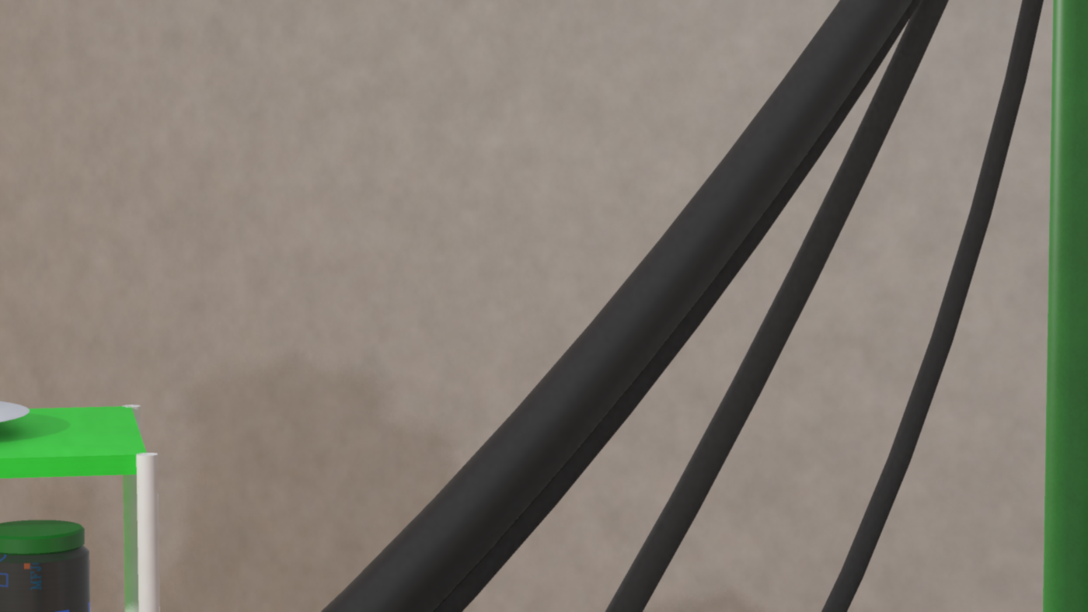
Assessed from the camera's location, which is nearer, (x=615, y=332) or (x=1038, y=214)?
(x=615, y=332)

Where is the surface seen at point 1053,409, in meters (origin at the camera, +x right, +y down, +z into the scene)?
(0.119, 0.024, 0.635)

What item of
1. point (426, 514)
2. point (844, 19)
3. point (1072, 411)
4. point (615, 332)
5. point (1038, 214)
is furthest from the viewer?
point (1038, 214)

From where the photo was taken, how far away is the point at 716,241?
47.7 cm

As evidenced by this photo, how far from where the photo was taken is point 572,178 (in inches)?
146.23

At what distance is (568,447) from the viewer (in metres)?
0.439

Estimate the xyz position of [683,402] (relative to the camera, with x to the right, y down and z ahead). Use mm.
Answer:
(187, 130, 3642)

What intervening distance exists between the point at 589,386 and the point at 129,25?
148.90 inches

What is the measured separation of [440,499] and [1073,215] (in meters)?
0.253

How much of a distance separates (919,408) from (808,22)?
116.90 inches

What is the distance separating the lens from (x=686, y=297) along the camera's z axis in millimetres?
468

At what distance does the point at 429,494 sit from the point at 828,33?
339.6 centimetres

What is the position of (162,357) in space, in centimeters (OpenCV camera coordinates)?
(-58.5, 7.9, 416.0)

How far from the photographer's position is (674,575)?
3.672m

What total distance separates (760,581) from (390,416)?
638 millimetres

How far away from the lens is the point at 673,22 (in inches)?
141.93

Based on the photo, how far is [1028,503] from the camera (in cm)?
337.2

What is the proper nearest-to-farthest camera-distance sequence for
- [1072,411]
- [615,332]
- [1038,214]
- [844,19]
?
1. [615,332]
2. [844,19]
3. [1072,411]
4. [1038,214]

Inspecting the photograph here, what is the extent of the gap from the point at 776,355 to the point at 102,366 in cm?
380.2

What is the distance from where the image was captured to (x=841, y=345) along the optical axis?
3502 millimetres

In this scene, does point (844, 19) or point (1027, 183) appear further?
point (1027, 183)

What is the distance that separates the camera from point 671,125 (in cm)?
361.9
